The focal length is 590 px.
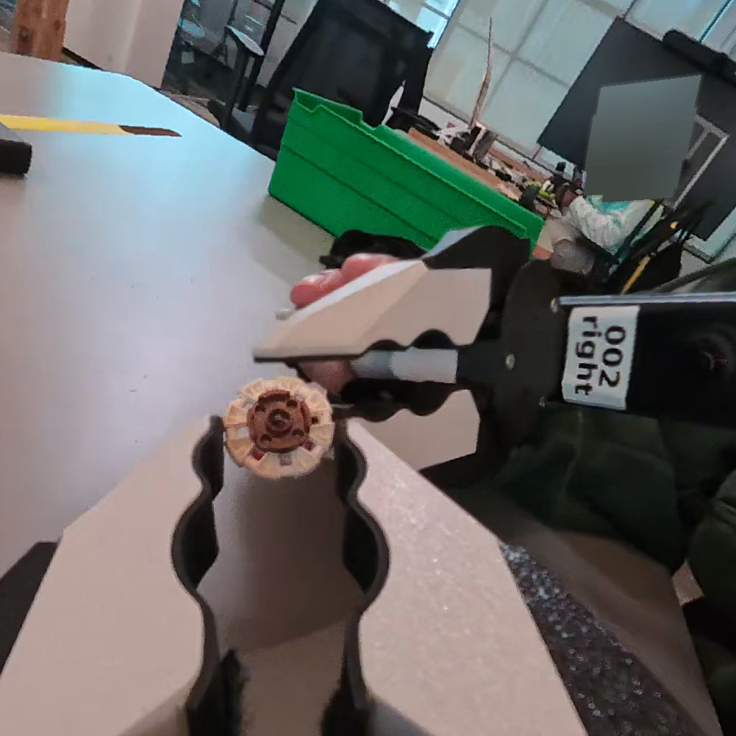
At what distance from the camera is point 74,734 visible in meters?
0.055

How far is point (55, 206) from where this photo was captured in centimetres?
39.8

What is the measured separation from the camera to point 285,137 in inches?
26.89

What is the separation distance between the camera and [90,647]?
66 millimetres

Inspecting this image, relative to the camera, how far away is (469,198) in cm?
63.7

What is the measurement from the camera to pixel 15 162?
1.317 ft

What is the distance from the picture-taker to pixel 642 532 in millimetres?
400

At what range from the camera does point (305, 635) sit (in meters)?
0.196

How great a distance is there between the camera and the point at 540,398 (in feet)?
0.875
